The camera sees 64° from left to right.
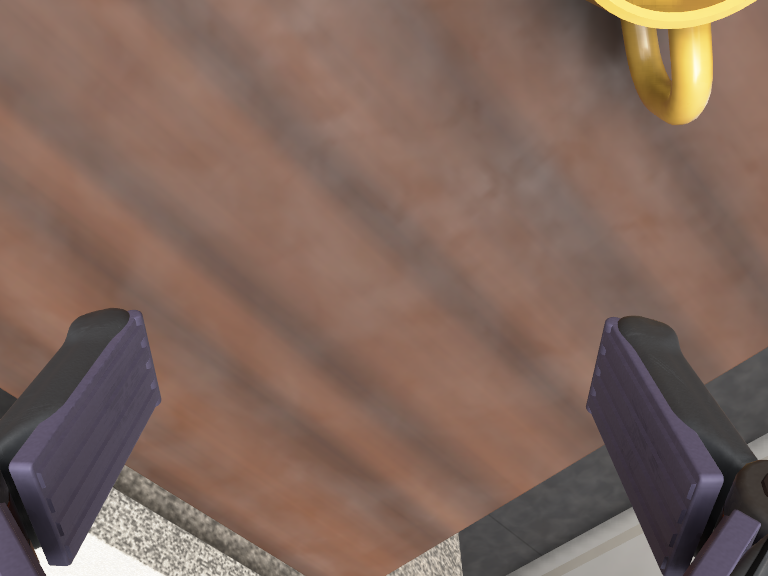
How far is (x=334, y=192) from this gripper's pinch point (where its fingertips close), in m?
0.145

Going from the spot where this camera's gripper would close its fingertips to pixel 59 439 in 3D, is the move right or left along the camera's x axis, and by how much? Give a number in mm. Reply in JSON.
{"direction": "left", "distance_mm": 50}

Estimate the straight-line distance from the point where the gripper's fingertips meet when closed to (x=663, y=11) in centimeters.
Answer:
11.9

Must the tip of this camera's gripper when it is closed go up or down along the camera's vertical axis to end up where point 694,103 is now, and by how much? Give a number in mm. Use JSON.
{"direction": "up", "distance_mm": 70}

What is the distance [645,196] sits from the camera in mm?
267

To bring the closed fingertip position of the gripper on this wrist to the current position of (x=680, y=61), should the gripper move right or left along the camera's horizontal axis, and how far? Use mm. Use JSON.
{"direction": "right", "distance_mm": 87}

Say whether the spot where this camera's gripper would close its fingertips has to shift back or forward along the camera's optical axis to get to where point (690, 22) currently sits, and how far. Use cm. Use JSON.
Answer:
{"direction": "forward", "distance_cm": 2.6}

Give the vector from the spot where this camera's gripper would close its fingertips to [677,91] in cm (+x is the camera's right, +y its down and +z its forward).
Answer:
(8.9, -7.3, 4.7)

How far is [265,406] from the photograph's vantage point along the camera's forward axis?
33.0cm

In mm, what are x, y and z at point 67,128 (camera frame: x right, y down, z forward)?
(-131, -66, 256)

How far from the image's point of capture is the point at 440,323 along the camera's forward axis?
30.2cm

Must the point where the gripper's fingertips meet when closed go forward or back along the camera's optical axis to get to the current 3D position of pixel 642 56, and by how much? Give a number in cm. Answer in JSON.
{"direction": "forward", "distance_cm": 7.9}

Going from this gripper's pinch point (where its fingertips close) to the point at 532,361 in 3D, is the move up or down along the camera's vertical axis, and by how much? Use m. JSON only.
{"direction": "down", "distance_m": 0.022}

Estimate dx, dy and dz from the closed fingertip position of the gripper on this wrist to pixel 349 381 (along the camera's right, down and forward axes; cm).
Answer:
(-1.6, 3.3, 18.5)

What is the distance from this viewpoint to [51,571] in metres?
0.631

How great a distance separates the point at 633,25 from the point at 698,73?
1.82 inches

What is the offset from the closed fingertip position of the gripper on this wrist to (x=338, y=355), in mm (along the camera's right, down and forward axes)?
(-21, 19, 177)

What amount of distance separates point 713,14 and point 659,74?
0.171ft

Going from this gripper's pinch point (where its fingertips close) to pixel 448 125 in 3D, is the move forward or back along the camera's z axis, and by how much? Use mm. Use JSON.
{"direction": "forward", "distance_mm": 117}
